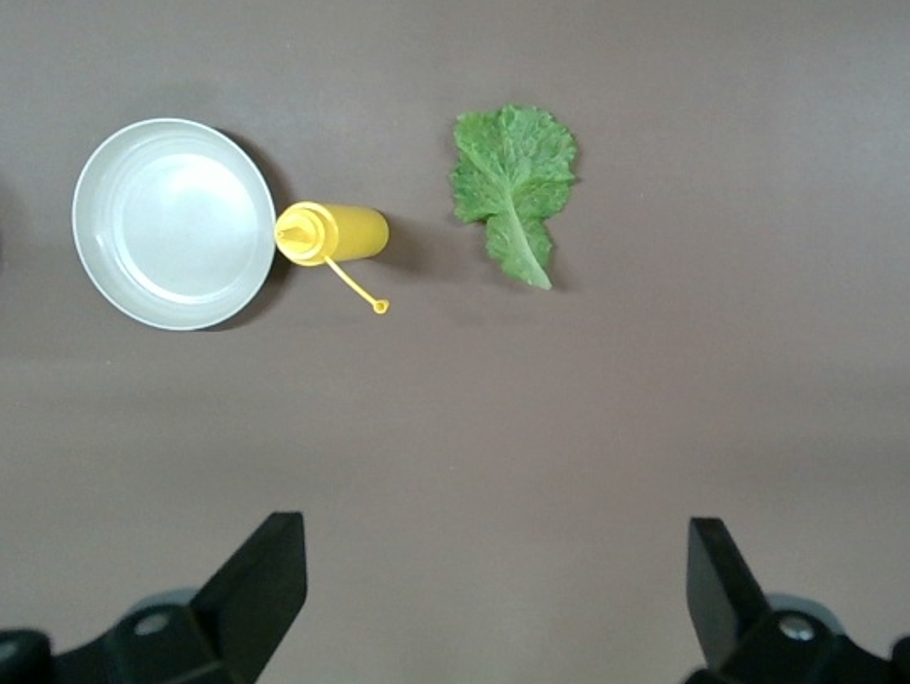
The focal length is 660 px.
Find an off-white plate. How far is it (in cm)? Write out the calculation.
Position in the image: (171, 207)
Opposite edges: (174, 119), (174, 329)
Apparent size = 329 - 119 = 210 px
Physical size ≈ 19.8 cm
Depth = focal length × physical size / apparent size = 660 × 19.8 / 210 = 62.2 cm
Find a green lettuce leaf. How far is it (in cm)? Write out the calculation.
Position in the image: (513, 176)
Opposite edges: (506, 273), (518, 106)
Apparent size = √((518 - 506)² + (273 - 106)²) = 167 px
Physical size ≈ 15.3 cm
Depth = focal length × physical size / apparent size = 660 × 15.3 / 167 = 60.5 cm
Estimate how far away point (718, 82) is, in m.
0.594
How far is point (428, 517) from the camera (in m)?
0.656
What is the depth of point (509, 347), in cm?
63.2
